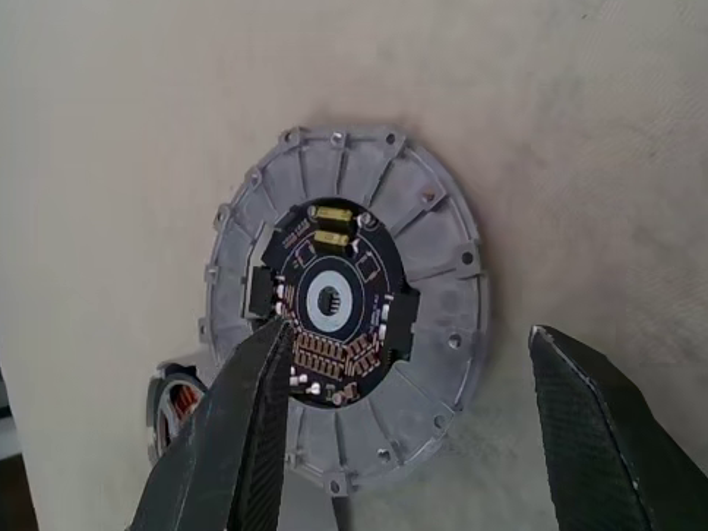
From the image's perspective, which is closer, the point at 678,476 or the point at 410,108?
the point at 678,476

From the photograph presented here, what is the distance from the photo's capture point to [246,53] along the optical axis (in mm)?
181

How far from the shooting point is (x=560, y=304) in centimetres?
11.3

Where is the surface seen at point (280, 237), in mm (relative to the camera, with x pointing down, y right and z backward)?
(-8, -20, -156)

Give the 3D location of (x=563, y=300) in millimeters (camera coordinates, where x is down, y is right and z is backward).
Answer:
(7, 40, -112)

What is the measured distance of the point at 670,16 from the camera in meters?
0.094

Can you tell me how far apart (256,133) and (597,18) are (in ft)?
0.356

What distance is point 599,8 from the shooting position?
0.101 metres

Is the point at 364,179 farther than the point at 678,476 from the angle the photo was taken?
Yes

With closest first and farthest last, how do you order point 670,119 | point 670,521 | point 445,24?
1. point 670,521
2. point 670,119
3. point 445,24

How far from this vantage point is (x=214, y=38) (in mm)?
194

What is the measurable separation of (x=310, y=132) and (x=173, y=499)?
103mm

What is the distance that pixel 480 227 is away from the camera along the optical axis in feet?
0.403

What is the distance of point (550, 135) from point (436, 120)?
1.08 inches

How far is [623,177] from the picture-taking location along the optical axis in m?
0.102

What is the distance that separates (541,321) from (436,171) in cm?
3.8

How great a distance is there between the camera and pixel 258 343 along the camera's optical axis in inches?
3.56

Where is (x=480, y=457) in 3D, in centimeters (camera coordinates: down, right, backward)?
(4.2, 2.8, -12.8)

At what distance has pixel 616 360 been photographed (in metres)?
0.107

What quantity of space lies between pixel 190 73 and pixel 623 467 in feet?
0.630

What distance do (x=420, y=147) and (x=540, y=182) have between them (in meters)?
0.028

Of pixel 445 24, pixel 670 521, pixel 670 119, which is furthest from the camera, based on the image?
pixel 445 24
